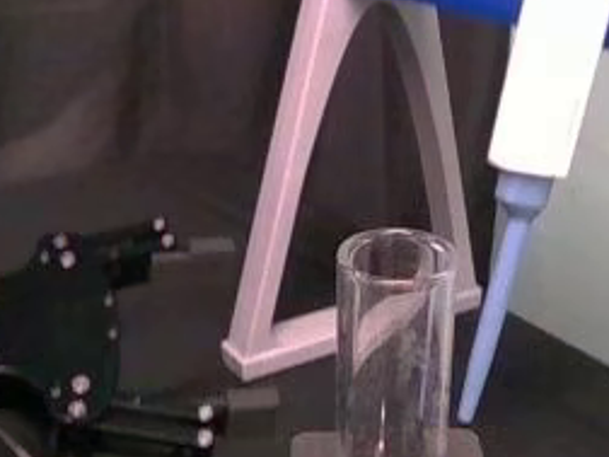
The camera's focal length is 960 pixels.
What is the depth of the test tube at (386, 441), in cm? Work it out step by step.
Actual span ≈ 1.5 cm
Opposite edges: (339, 441), (442, 441)
Span in pixels = 442 - 339 = 103 px
Depth = focal length · actual span / span in pixels = 960 · 1.5 / 103 = 14.0 cm
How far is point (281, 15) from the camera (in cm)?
83.3
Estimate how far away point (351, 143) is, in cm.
95.6
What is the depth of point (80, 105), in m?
0.79
